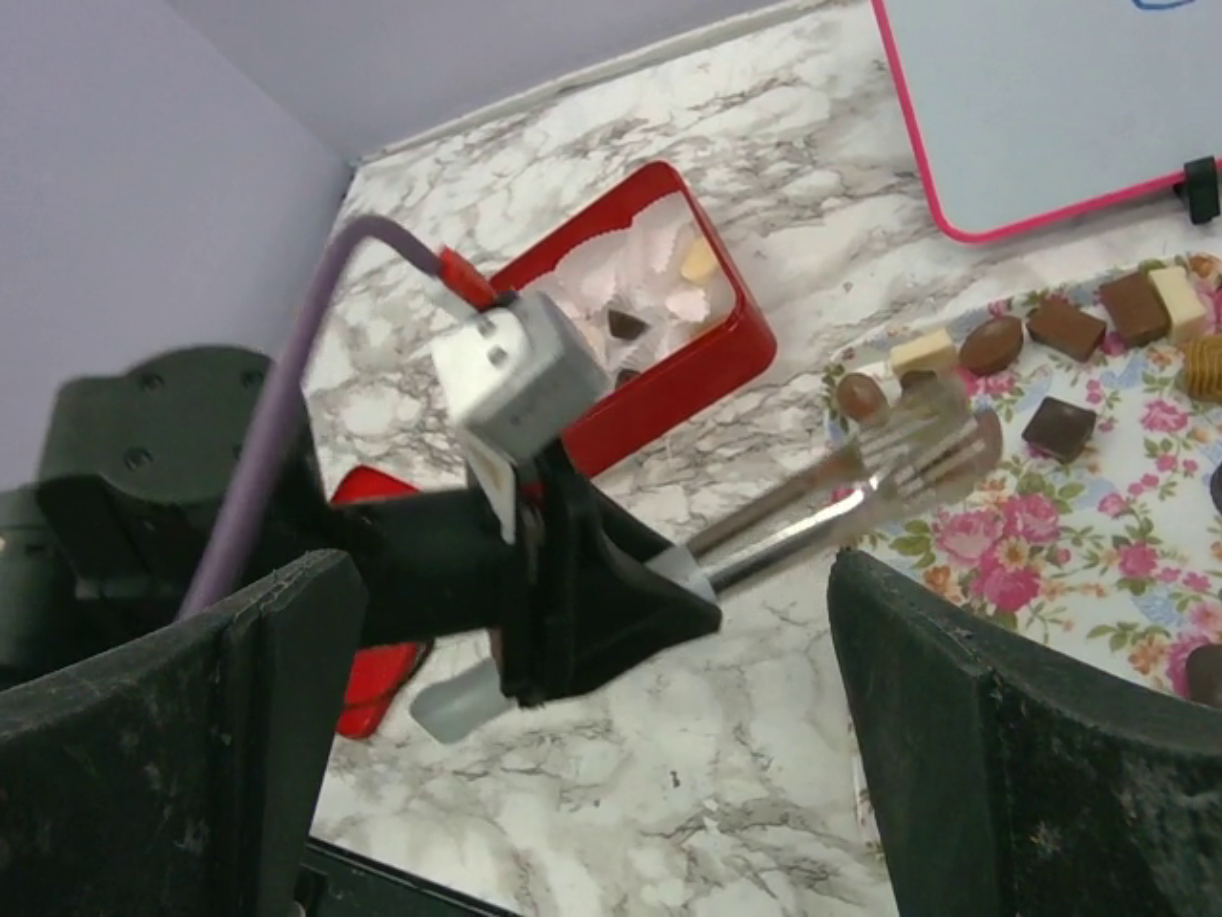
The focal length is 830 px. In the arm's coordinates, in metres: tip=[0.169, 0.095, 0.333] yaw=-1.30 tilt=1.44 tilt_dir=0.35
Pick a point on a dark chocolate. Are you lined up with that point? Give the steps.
Dark chocolate: at (1129, 297)
Spot straight below the gripper: (969, 806)
Error right in the image ≈ 0.135 m
Error up in the image ≈ 0.232 m
Image right, in the arm's axes = (cos(yaw), sin(yaw)) = (cos(-1.30), sin(-1.30)) = (0.267, -0.964)
Image up, in the arm's axes = (-sin(yaw), cos(yaw)) = (0.964, 0.267)
Move = error right × image right + error up × image up = 0.135 × (0.267, -0.964) + 0.232 × (0.964, 0.267) = (0.260, -0.068) m
Goal = tip + move = (0.169, 0.095) + (0.260, -0.068) = (0.429, 0.027) m
Length of the move = √(0.260² + (-0.068)²) = 0.269 m
Lined up (within 0.02 m)? 0.269 ≥ 0.02, so no
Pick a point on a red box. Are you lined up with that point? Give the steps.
Red box: at (695, 377)
Spot straight below the gripper: (969, 806)
Error right in the image ≈ -0.108 m
Error up in the image ≈ 0.269 m
Image right, in the arm's axes = (cos(yaw), sin(yaw)) = (cos(-1.30), sin(-1.30)) = (0.267, -0.964)
Image up, in the arm's axes = (-sin(yaw), cos(yaw)) = (0.964, 0.267)
Move = error right × image right + error up × image up = -0.108 × (0.267, -0.964) + 0.269 × (0.964, 0.267) = (0.230, 0.176) m
Goal = tip + move = (0.169, 0.095) + (0.230, 0.176) = (0.399, 0.271) m
Length of the move = √(0.230² + 0.176²) = 0.290 m
Lined up (within 0.02 m)? 0.290 ≥ 0.02, so no
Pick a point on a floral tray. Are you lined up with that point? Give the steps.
Floral tray: at (1089, 554)
Spot straight below the gripper: (969, 806)
Error right in the image ≈ 0.079 m
Error up in the image ≈ 0.107 m
Image right, in the arm's axes = (cos(yaw), sin(yaw)) = (cos(-1.30), sin(-1.30)) = (0.267, -0.964)
Image up, in the arm's axes = (-sin(yaw), cos(yaw)) = (0.964, 0.267)
Move = error right × image right + error up × image up = 0.079 × (0.267, -0.964) + 0.107 × (0.964, 0.267) = (0.124, -0.048) m
Goal = tip + move = (0.169, 0.095) + (0.124, -0.048) = (0.293, 0.047) m
Length of the move = √(0.124² + (-0.048)²) = 0.133 m
Lined up (within 0.02 m)? 0.133 ≥ 0.02, so no
